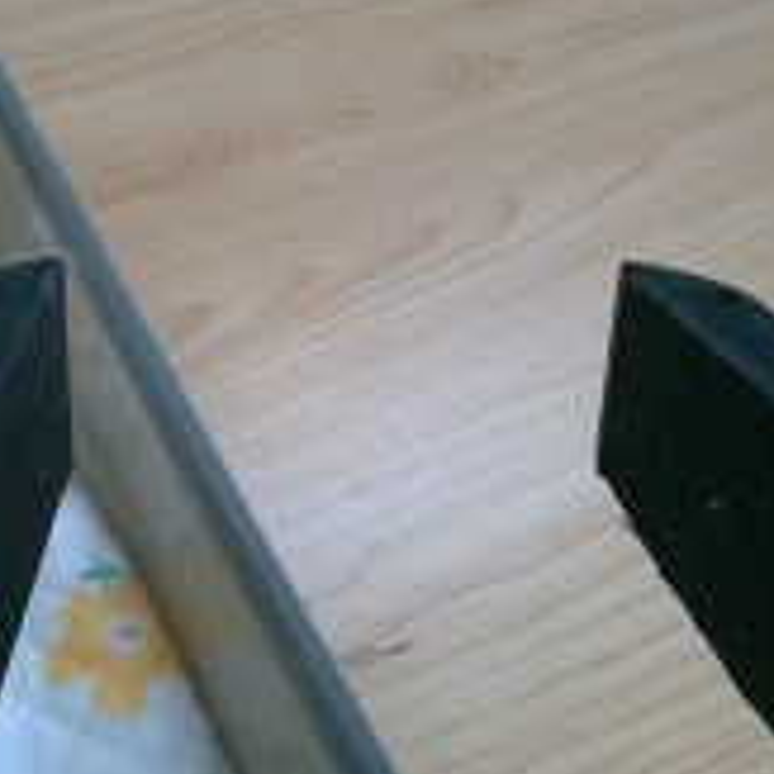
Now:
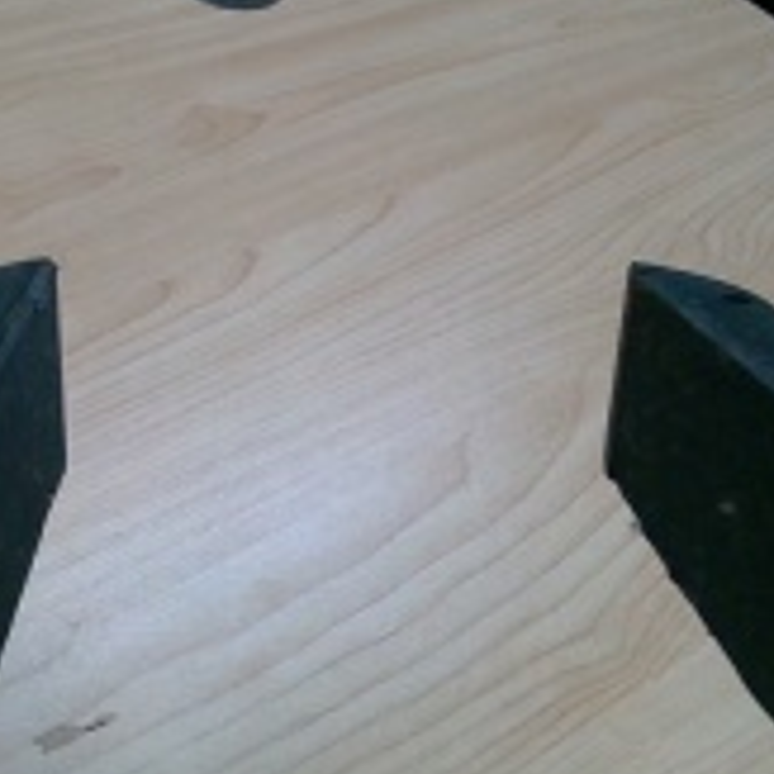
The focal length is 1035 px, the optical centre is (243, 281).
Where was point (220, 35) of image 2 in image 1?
out of view
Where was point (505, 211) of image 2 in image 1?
[771, 166]
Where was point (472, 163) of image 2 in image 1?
[733, 116]
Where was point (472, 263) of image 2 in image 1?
[740, 218]
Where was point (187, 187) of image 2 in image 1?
[445, 131]
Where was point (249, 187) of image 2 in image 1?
[507, 133]
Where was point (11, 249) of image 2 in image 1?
[279, 186]
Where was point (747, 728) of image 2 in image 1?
out of view
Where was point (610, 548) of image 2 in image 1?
out of view
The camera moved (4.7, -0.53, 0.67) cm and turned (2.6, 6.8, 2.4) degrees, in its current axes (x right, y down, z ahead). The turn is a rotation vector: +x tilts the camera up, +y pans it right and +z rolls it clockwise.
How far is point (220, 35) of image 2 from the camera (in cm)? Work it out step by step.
Same point in image 1: out of view, so can't triangulate
Depth ≈ 44.4 cm
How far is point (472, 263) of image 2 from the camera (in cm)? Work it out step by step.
Same point in image 1: (740, 218)
Lens distortion: small
Without the rotation = (740, 218) rotated by (-2.6, -6.8, -2.4) degrees = (594, 250)
Shift in x = 594 − 472 = 122 px
Pixels from centre = 594 − 243 = 351 px
Depth = (focal length × move right − pixels from centre × move ahead) ÷ shift = (1035 × 4.7 − 351 × 0.67) ÷ 122 = (4864.5 − 235.17) ÷ 122 = 4629.33 ÷ 122 = 37.9 cm
